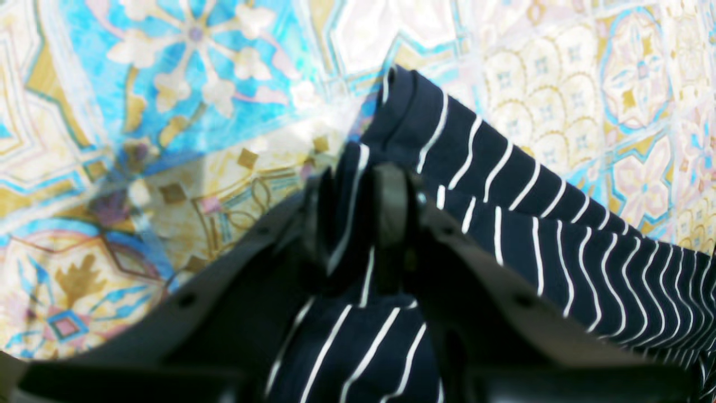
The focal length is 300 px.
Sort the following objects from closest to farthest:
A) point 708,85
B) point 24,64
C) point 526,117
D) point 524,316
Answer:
point 524,316
point 24,64
point 526,117
point 708,85

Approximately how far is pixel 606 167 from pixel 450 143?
0.486 feet

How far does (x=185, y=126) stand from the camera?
126 millimetres

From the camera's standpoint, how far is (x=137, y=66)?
0.117 meters

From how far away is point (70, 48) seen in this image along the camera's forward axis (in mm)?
110

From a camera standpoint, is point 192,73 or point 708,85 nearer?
point 192,73

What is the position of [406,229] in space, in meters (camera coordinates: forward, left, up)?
(0.092, -0.013, -0.007)

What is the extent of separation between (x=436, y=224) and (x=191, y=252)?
0.359 feet

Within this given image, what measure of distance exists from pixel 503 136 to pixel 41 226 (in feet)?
0.698

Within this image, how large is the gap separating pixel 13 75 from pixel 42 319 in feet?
0.311

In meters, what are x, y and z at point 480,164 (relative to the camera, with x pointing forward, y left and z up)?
(0.161, -0.061, 0.021)

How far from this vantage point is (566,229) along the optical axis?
0.198 m

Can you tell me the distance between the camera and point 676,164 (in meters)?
0.245

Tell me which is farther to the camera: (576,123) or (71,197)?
(576,123)

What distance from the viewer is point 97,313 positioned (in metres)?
0.127

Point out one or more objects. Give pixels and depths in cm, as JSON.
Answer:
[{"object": "tablecloth", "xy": [168, 112], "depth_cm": 12.3}]

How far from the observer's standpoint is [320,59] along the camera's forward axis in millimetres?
140

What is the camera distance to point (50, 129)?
0.112 m
